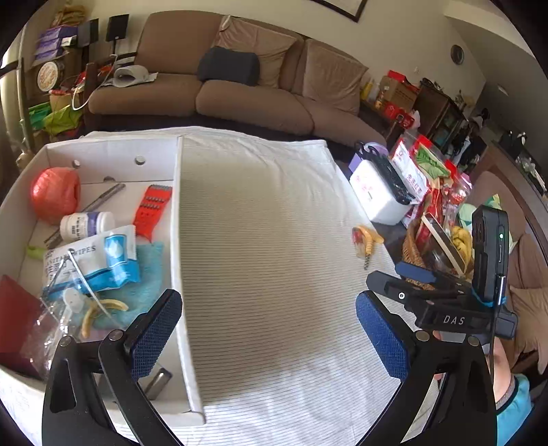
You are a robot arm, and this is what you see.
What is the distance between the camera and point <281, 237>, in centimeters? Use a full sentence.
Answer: From the viewpoint of this photo, point <281, 237> is 37.9 cm away.
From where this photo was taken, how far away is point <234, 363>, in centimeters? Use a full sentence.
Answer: Relative to the camera, point <234, 363> sits at a depth of 22.0 cm.
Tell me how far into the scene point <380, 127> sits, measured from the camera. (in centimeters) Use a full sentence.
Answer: Looking through the camera, point <380, 127> is about 131.1 cm away.
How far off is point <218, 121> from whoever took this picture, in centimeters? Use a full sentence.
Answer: Looking through the camera, point <218, 121> is about 93.0 cm away.
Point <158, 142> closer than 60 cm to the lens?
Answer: yep
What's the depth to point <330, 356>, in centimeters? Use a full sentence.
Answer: Measured from the camera, point <330, 356> is 25.7 cm away.
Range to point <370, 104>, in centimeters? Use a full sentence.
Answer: The depth of point <370, 104> is 137.3 cm.
